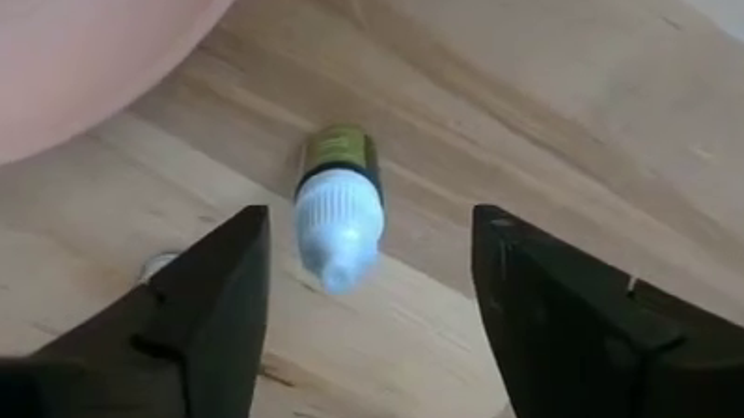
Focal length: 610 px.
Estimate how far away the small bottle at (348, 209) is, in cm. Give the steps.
Actual span ≈ 1.6 cm
Edge pixels: (295, 209), (383, 209)
Span in the image = 383 - 295 = 88 px
Depth = focal length × actual span / span in the image = 610 × 1.6 / 88 = 11.1 cm
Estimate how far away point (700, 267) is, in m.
0.143
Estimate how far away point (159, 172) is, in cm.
14.7
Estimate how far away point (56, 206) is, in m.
0.152
